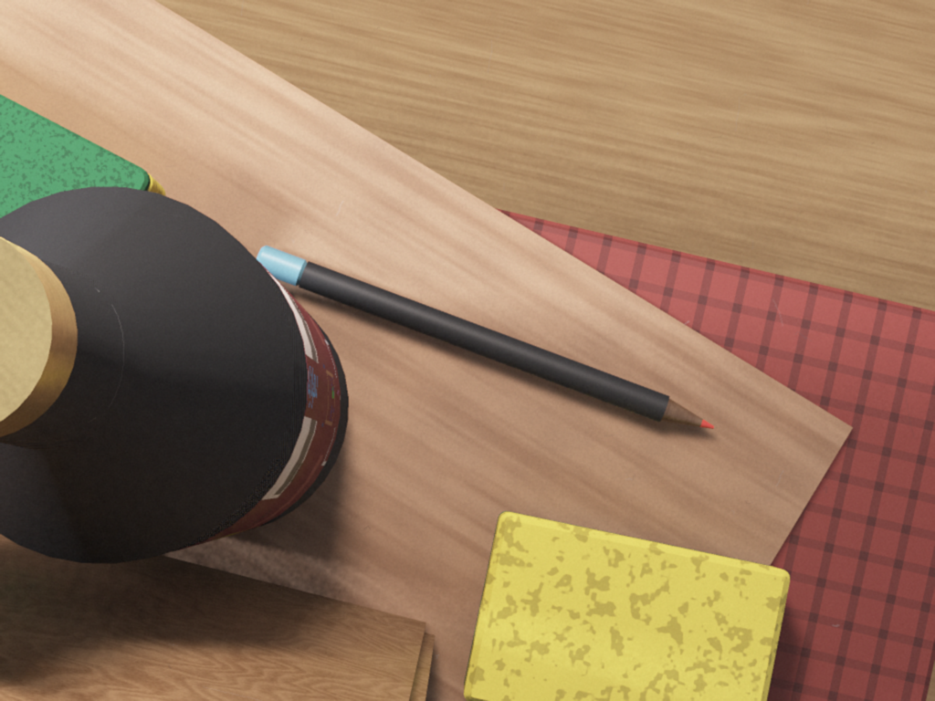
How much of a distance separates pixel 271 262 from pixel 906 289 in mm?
916

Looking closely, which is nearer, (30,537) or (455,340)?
(30,537)

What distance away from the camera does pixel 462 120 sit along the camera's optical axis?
138.7 cm

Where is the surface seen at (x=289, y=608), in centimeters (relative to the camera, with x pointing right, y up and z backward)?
(-4.7, -6.8, -48.9)

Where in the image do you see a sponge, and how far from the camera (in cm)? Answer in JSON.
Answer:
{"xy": [620, 619], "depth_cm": 52.6}

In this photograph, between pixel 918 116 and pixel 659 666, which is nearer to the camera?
pixel 659 666

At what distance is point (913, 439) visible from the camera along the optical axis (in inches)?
21.94

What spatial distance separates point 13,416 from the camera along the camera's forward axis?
25.7cm

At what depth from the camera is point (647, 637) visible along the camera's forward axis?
525 millimetres

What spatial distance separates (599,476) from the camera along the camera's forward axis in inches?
21.83

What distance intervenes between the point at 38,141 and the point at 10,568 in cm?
15.5

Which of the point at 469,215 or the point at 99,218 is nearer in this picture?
the point at 99,218

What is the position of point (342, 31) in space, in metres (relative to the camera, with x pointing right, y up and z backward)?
(-0.094, 0.241, -1.391)

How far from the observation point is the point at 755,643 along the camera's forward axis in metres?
0.525

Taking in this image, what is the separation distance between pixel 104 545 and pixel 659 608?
212mm

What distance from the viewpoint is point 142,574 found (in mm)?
479

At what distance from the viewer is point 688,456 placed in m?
0.555

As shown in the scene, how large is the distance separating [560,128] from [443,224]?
84.1cm
